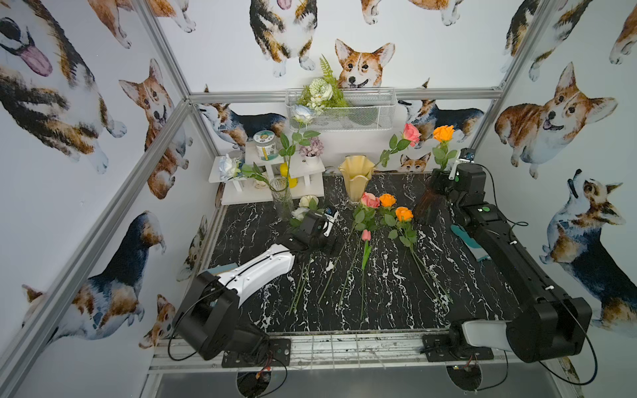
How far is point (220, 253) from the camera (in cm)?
97.6
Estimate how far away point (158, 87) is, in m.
0.80
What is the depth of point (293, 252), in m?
0.60
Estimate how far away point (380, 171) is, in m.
1.29
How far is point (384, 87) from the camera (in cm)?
94.0
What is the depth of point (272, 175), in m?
1.11
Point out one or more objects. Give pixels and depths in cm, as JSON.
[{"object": "pink tulip", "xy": [366, 234], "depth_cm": 98.8}, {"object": "green fern white flower bouquet", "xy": [323, 92], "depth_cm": 79.0}, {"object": "yellow fluted vase", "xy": [356, 171], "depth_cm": 103.2}, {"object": "clear ribbed glass vase", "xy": [282, 197], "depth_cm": 96.9}, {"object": "clear jar green lid", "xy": [267, 148], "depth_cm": 93.1}]
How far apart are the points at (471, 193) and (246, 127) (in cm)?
89.4
